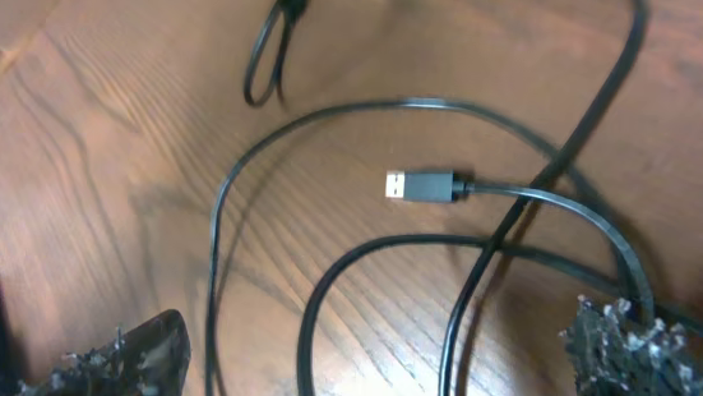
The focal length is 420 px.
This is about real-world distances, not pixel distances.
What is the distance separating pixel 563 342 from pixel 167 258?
9.85 inches

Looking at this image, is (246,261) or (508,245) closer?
(508,245)

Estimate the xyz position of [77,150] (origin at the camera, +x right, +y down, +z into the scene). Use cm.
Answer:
(-27.5, -4.8, 42.4)

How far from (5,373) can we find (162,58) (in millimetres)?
294

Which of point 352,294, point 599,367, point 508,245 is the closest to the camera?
point 599,367

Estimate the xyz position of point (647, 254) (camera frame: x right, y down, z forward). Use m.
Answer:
(0.111, 0.021, 0.150)

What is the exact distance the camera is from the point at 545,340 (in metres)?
0.158

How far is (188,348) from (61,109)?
1.661ft

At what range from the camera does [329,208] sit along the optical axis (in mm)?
235

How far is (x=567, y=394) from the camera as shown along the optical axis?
0.486ft

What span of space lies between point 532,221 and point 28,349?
15.31 inches

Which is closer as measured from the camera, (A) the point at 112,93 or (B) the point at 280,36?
(B) the point at 280,36

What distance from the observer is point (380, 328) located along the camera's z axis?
0.194 metres

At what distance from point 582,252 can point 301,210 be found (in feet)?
0.487

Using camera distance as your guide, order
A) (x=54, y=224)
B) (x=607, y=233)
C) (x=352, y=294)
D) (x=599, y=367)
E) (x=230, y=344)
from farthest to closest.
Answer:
(x=54, y=224) → (x=230, y=344) → (x=352, y=294) → (x=607, y=233) → (x=599, y=367)

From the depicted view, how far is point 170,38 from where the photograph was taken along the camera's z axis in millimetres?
405

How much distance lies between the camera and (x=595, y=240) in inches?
6.31

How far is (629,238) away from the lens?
0.155 meters

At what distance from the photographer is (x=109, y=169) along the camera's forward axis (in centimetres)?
37.8

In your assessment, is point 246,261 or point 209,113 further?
point 209,113

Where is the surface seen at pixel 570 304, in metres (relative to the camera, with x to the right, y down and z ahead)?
(0.086, 0.042, 0.157)

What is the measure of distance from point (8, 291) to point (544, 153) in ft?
1.517

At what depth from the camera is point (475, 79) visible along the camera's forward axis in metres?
0.215
